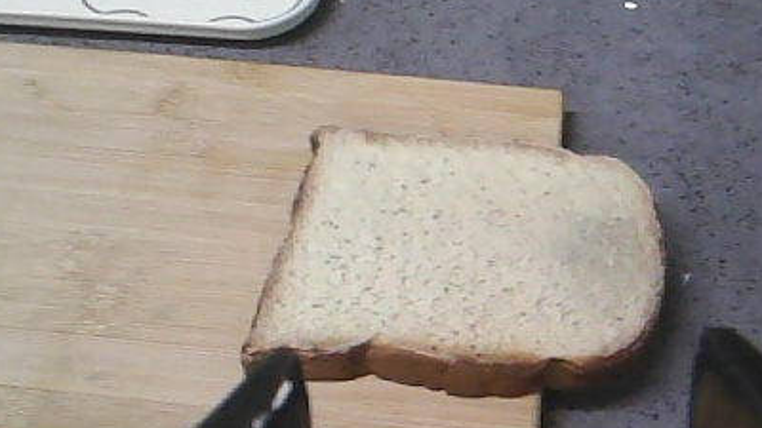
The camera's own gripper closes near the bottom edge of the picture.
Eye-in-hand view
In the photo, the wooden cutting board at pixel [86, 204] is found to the left of the gripper.
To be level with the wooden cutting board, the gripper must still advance 240 millimeters.
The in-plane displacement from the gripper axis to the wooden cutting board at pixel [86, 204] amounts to 162 millimeters to the left and 77 millimeters down.
